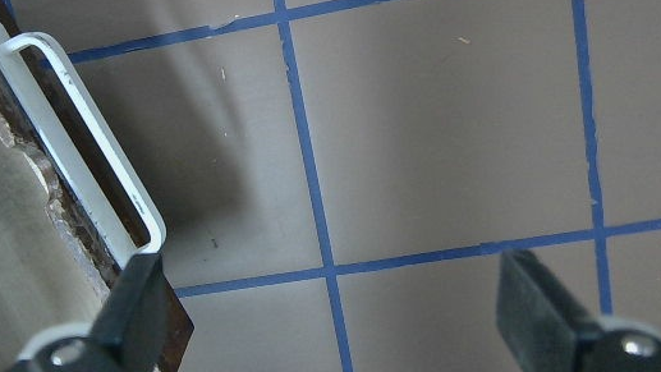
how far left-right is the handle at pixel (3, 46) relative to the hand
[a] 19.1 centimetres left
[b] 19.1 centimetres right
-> [a] 19.1 centimetres left
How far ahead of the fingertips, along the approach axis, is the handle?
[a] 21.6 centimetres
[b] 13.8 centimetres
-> [a] 21.6 centimetres
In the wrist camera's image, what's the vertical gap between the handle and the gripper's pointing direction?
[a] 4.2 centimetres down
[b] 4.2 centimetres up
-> [b] 4.2 centimetres up
